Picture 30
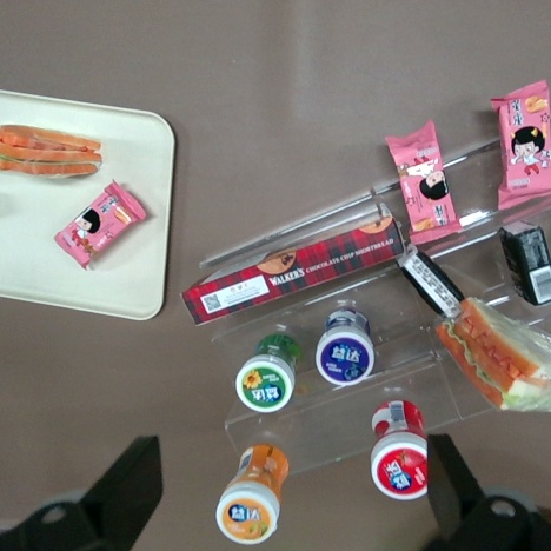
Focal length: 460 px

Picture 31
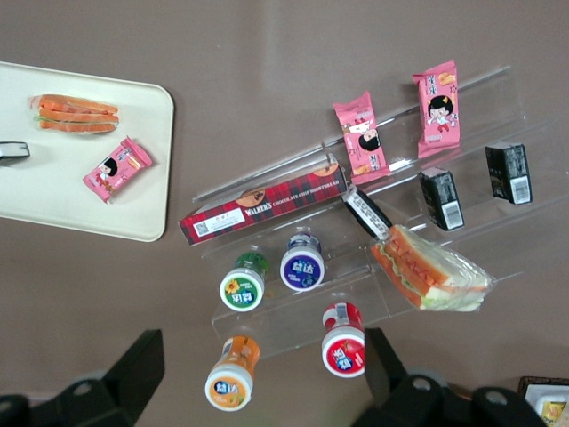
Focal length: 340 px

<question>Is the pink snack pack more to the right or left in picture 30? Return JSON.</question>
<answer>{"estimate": "right"}</answer>
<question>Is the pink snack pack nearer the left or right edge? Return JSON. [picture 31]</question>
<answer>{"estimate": "right"}</answer>
